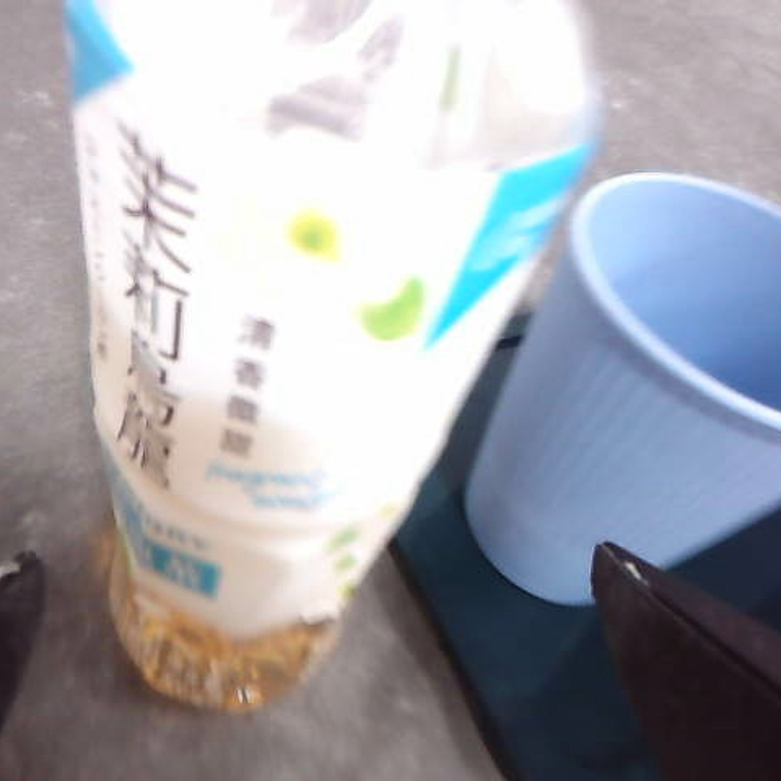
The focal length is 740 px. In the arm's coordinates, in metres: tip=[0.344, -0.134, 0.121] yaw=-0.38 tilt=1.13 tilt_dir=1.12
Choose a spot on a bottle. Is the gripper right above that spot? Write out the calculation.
Bottle: at (329, 183)
Spot straight below the gripper: (327, 569)
Gap right in the image ≈ -0.010 m
Gap up in the image ≈ -0.002 m
Image right, in the arm's axes = (cos(yaw), sin(yaw)) = (cos(-0.38), sin(-0.38)) = (0.929, -0.371)
Image up, in the arm's axes = (-sin(yaw), cos(yaw)) = (0.371, 0.929)
Move = gap right · image right + gap up · image up = -0.010 · (0.929, -0.371) + (-0.002) · (0.371, 0.929) = (-0.010, 0.002) m
New position = tip + move = (0.344, -0.134) + (-0.010, 0.002) = (0.334, -0.132) m
Length of the move = √((-0.010)² + 0.002²) = 0.010 m
Lined up (within 0.02 m)? 0.010 < 0.02, so yes
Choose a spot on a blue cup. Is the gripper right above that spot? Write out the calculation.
Blue cup: at (661, 415)
Spot straight below the gripper: (327, 569)
Gap right in the image ≈ 0.069 m
Gap up in the image ≈ 0.040 m
Image right, in the arm's axes = (cos(yaw), sin(yaw)) = (cos(-0.38), sin(-0.38)) = (0.929, -0.371)
Image up, in the arm's axes = (-sin(yaw), cos(yaw)) = (0.371, 0.929)
Move = gap right · image right + gap up · image up = 0.069 · (0.929, -0.371) + 0.040 · (0.371, 0.929) = (0.079, 0.012) m
New position = tip + move = (0.344, -0.134) + (0.079, 0.012) = (0.423, -0.122) m
Length of the move = √(0.079² + 0.012²) = 0.080 m
Lined up (within 0.02 m)? 0.080 ≥ 0.02, so no
